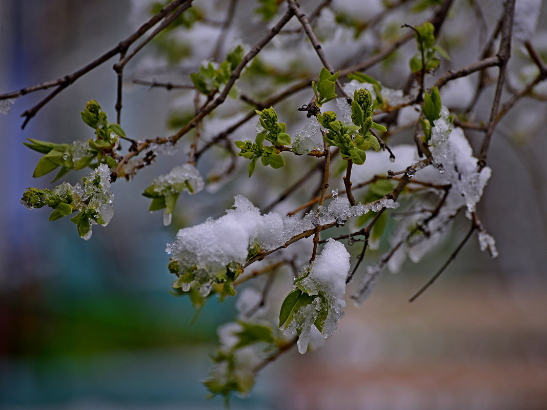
| the green leaf at column 294, row 305 vs the green bud cluster at column 426, row 49 farther | The green bud cluster |
| the clump of snow at column 253, row 232 vs the thin twig at column 218, row 99 farther | The thin twig |
| the spot at pixel column 210, row 84 vs the spot at pixel column 194, row 276 farther | The spot at pixel column 210, row 84 |
| the spot at pixel column 98, row 189 camera distance | 35.5 centimetres |
